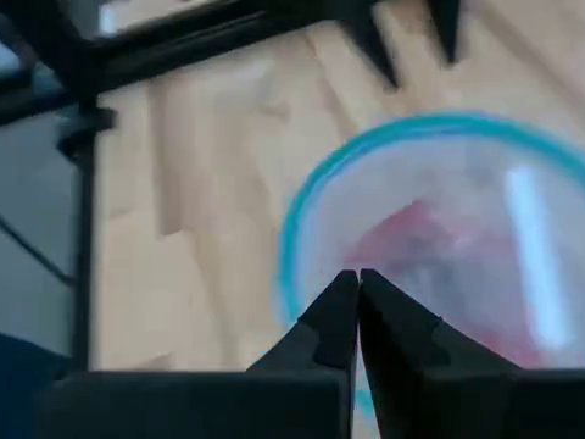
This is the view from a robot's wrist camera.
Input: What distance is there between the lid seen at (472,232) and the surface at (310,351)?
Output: ~22.8 centimeters
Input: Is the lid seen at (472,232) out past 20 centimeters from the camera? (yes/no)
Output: yes
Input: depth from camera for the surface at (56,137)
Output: ~40.7 centimeters
